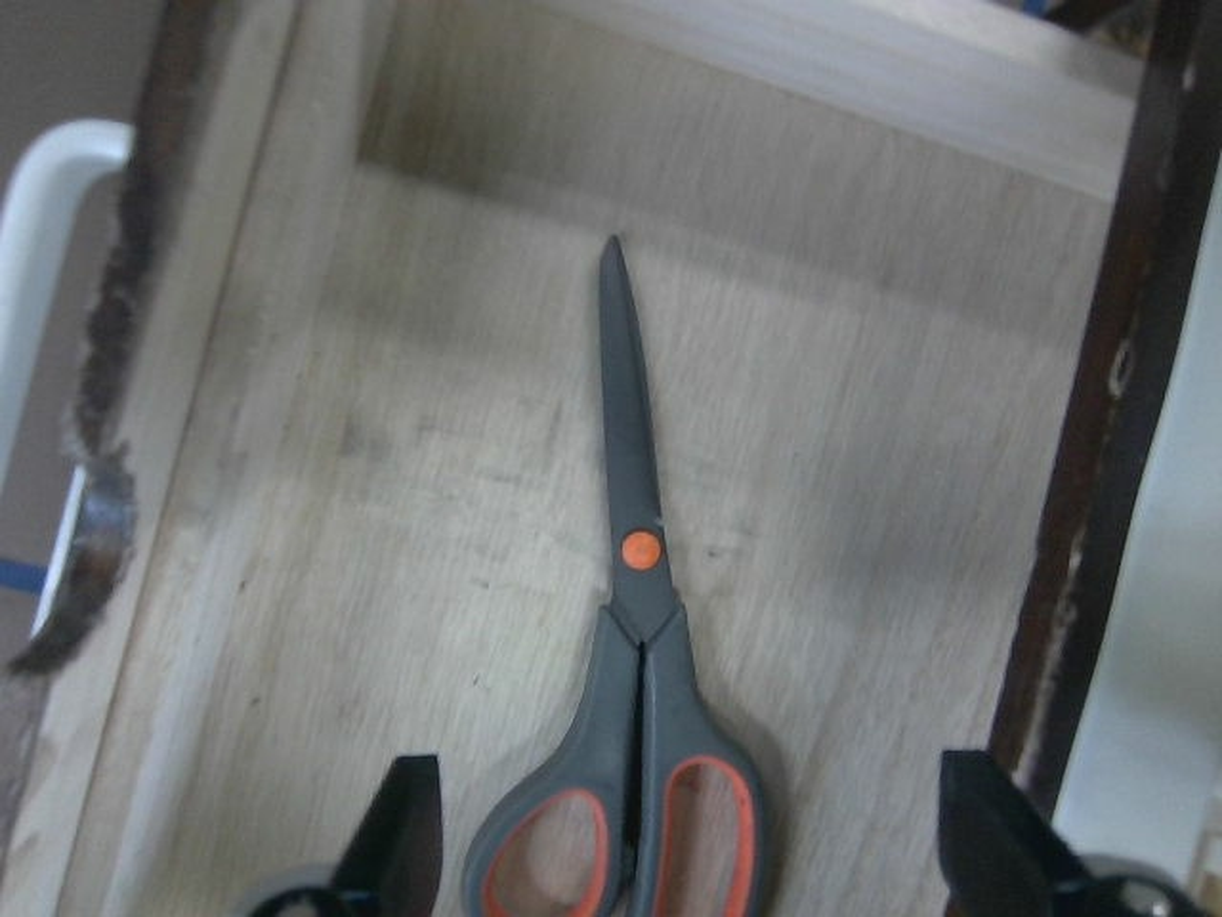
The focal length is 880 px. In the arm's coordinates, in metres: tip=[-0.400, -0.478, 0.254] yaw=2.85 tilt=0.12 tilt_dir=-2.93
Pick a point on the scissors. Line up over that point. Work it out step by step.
Scissors: at (642, 730)
Where the gripper would land: (624, 644)
Gap right in the image ≈ 0.006 m
Gap up in the image ≈ -0.026 m
Image right, in the arm's axes = (cos(yaw), sin(yaw)) = (cos(2.85), sin(2.85)) = (-0.958, 0.287)
Image up, in the arm's axes = (-sin(yaw), cos(yaw)) = (-0.287, -0.958)
Move = gap right × image right + gap up × image up = 0.006 × (-0.958, 0.287) + (-0.026) × (-0.287, -0.958) = (0.002, 0.027) m
Goal = tip + move = (-0.400, -0.478) + (0.002, 0.027) = (-0.398, -0.451) m
Distance to move = √(0.002² + 0.027²) = 0.027 m
Already lined up (within 0.02 m)? 0.027 ≥ 0.02, so no
